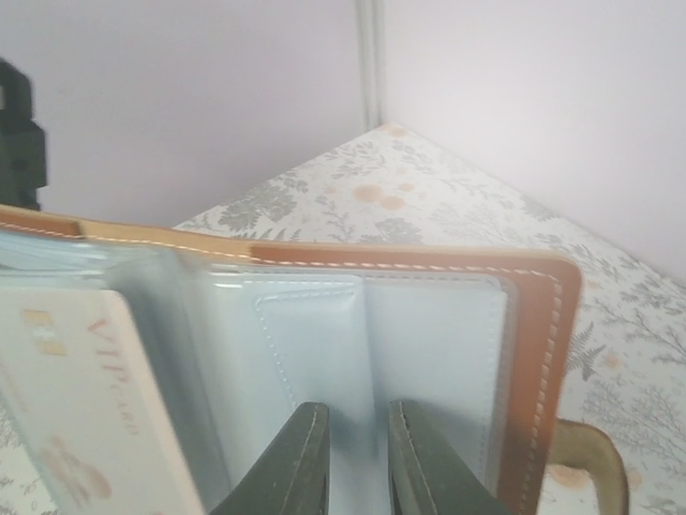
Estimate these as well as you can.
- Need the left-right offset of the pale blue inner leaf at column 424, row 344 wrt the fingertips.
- It comes to 1.1 centimeters right.
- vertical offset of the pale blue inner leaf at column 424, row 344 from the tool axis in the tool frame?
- Just 2.2 centimeters up.
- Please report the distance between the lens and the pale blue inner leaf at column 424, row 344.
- Around 8.3 centimeters.
